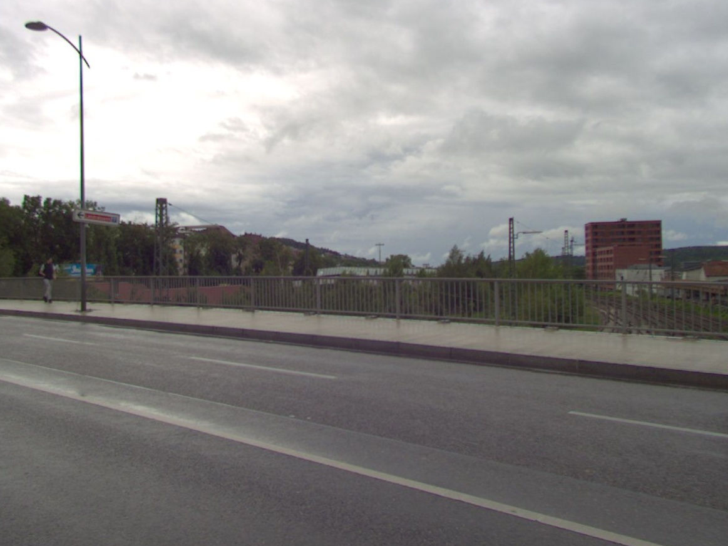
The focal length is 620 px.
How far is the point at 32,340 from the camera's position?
12.5 meters

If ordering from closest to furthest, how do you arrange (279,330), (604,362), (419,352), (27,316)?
(604,362), (419,352), (279,330), (27,316)

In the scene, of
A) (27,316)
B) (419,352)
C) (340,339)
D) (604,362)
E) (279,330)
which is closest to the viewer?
(604,362)

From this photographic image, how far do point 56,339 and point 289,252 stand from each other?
4562 centimetres

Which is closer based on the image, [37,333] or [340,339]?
[340,339]

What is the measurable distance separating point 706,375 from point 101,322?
14.5 m

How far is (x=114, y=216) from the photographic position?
1942 cm

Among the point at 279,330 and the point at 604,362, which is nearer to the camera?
the point at 604,362

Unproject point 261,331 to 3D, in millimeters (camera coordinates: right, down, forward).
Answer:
(-2212, 1227, 13311)

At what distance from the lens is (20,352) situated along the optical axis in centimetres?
1036

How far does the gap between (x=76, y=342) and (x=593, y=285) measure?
1022cm

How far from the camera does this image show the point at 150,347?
11180mm

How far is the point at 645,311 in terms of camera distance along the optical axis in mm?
11890

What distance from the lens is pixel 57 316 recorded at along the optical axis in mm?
18501

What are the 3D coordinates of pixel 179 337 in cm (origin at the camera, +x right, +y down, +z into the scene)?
(-402, 138, 1335)

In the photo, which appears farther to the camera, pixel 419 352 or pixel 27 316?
pixel 27 316

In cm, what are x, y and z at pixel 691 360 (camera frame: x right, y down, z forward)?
(448, 117, 923)

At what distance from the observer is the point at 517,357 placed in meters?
10.1

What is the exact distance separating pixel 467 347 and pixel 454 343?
0.49 m

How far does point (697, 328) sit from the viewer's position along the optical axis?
1148cm

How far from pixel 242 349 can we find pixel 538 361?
507cm

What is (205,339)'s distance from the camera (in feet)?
43.5

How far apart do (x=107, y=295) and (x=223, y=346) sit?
1234cm
